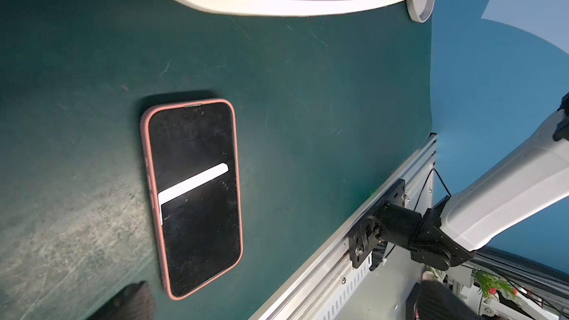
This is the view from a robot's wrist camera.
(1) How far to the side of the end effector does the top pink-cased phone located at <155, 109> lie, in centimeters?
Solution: 9.1 cm left
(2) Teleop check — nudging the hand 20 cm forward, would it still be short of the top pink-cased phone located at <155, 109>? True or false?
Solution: False
